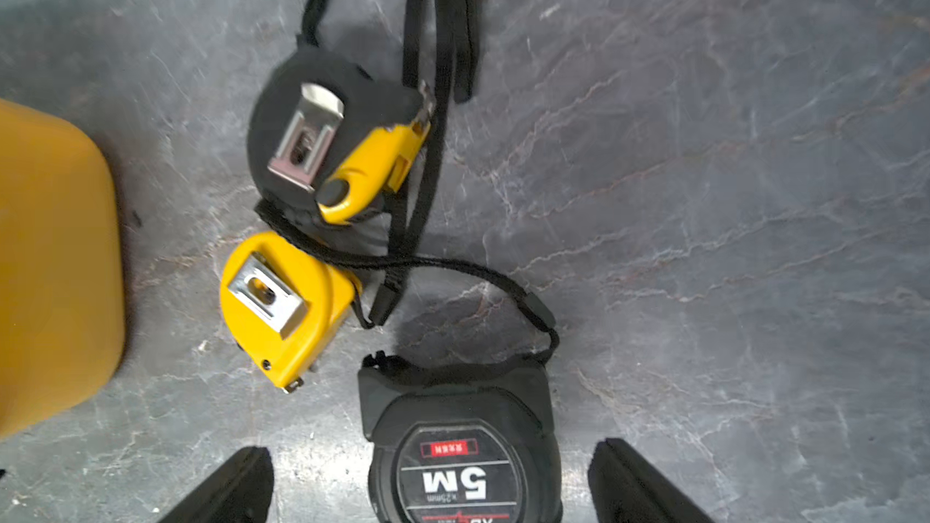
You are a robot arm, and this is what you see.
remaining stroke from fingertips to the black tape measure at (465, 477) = 0.7 in.
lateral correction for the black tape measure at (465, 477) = Right.
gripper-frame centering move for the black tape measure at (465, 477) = 0.4 in to the right, 1.0 in down.
